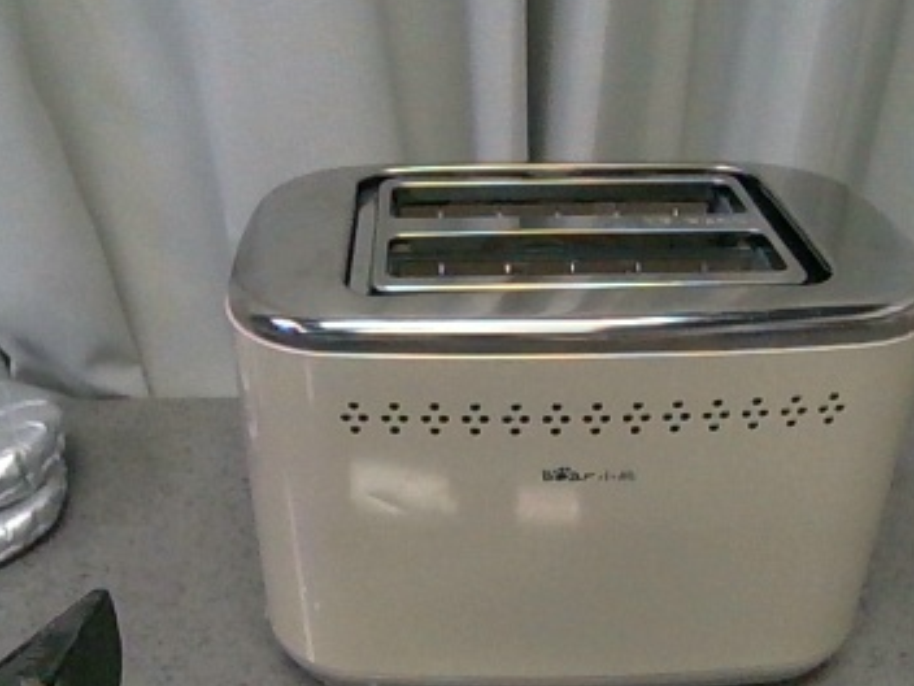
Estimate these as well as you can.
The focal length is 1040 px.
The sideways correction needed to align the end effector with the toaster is 36 millimetres right.
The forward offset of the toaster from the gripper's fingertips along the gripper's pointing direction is 218 millimetres.
